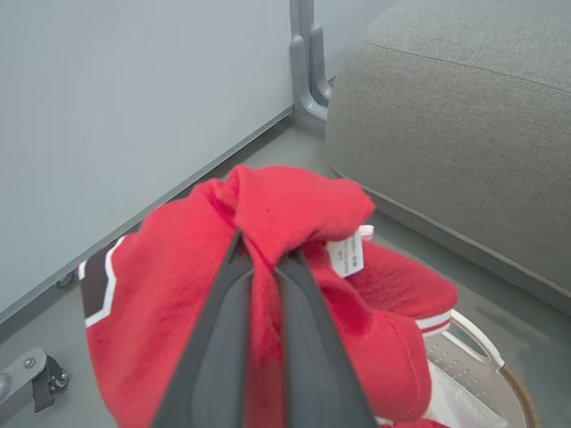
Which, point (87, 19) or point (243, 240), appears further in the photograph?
point (87, 19)

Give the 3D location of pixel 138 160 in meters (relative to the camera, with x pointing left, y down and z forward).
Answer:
(0.263, -0.097, 0.490)

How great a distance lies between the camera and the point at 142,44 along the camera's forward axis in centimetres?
39.9

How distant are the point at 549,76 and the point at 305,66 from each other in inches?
19.22

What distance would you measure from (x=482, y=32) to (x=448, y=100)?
0.272 ft

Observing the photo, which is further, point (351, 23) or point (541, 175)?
point (351, 23)

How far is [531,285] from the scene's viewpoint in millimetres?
421

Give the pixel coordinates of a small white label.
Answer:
(347, 255)

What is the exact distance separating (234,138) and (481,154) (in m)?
0.47

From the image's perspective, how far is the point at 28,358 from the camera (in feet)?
1.28

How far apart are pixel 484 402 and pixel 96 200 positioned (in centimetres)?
60.8

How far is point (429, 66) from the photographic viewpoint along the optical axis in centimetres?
34.0

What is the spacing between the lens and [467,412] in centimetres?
33.3

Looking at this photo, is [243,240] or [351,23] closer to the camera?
[243,240]

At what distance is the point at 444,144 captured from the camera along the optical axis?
359mm

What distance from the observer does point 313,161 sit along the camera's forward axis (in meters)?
0.71

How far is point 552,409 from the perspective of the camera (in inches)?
15.76

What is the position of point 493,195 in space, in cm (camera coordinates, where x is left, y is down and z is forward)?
(-24.5, -2.2, 35.8)
